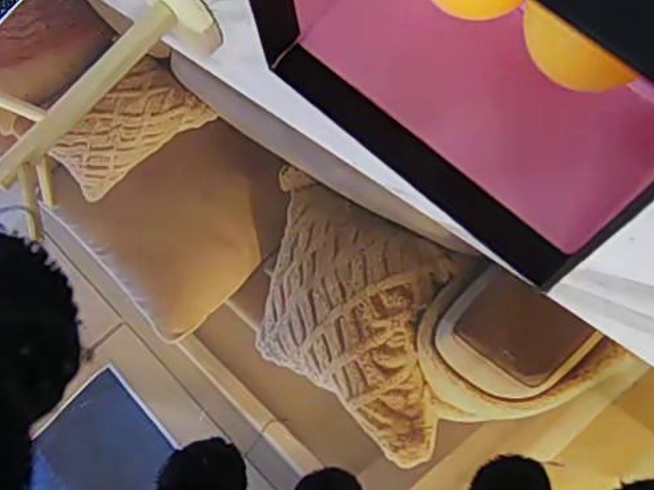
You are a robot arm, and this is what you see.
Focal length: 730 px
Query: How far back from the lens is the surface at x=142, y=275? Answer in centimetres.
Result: 72.1 centimetres
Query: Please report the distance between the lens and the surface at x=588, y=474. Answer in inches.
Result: 20.0 inches
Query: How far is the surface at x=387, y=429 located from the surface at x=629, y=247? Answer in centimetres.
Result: 26.1 centimetres
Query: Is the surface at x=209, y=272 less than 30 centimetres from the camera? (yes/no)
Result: no
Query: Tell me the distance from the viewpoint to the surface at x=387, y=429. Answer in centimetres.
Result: 55.7 centimetres
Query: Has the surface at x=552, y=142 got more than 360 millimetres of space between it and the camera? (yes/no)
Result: no
